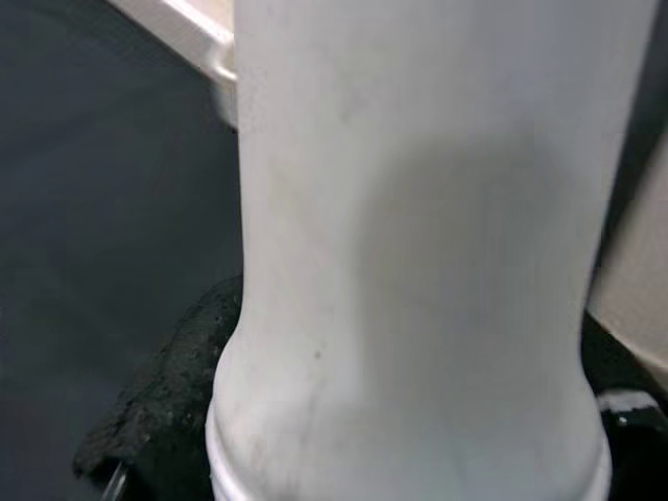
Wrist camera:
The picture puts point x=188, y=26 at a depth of 29 cm.
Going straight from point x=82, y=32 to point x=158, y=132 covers 14 cm.
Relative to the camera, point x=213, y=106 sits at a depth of 26 cm.
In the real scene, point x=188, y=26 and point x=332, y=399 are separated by 31 cm, point to point.
